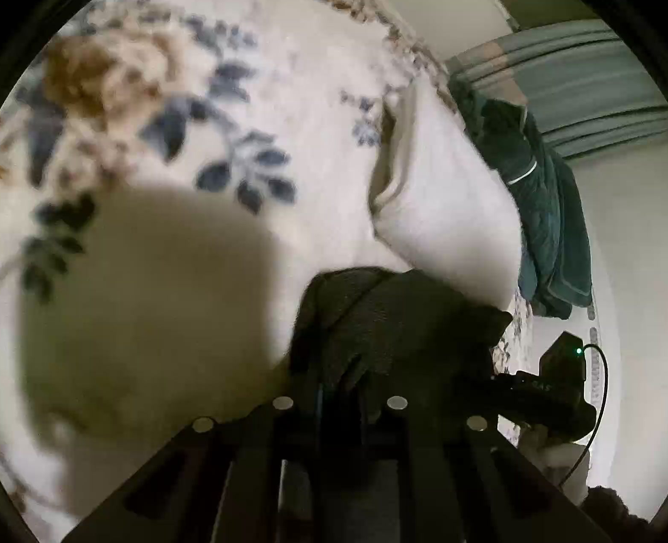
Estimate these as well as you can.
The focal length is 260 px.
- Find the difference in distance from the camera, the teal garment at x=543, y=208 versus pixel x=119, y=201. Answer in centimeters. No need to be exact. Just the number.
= 42
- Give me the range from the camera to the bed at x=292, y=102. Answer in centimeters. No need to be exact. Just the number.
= 14
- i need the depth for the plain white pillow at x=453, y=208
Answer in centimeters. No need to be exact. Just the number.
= 20
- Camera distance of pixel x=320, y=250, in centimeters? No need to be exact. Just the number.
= 13
